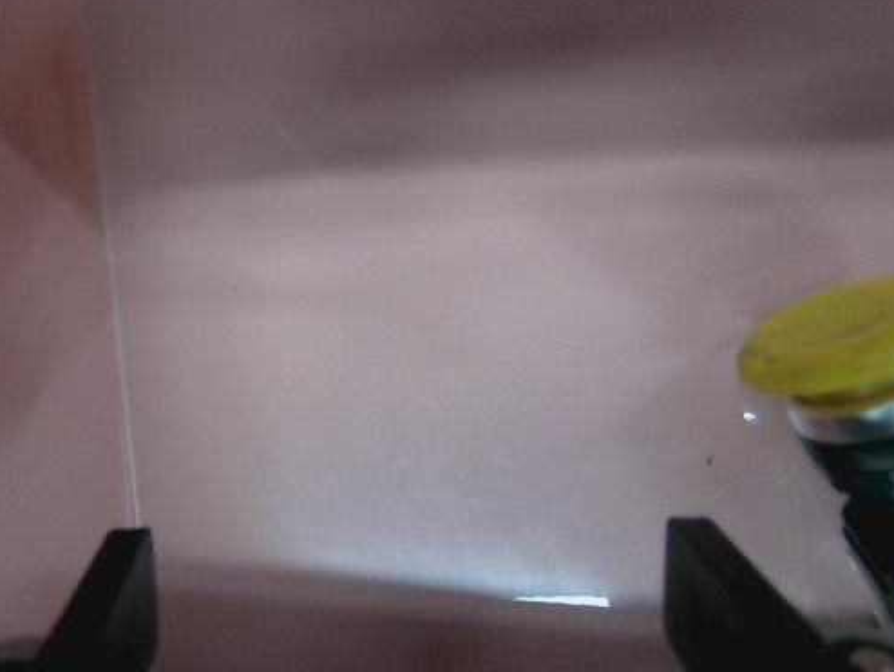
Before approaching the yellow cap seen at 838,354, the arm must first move 7.1 cm to the right and 4.1 cm up.
